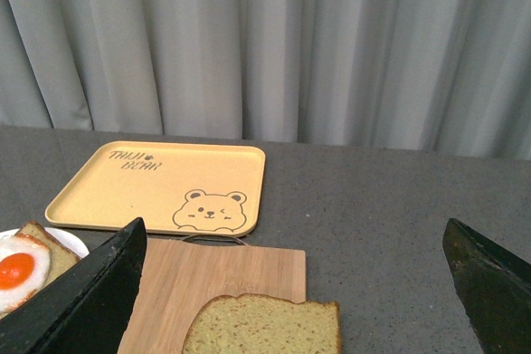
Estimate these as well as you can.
<question>How far must the jaws travel forward to reach the level of the slice @ (249, 325)? Give it in cm. Just the number.</question>
<answer>14.0</answer>
<question>my fingertips and the plate @ (78, 243): how far apart? Give it in cm. Just the number.</question>
<answer>42.0</answer>
<question>Check whether the slice @ (249, 325) lies right of the TCP.</question>
<answer>no</answer>
<question>What is the up/down distance the TCP must travel in the tool frame to align with the slice @ (249, 325)? Give it in cm.</question>
<answer>down 25.8</answer>
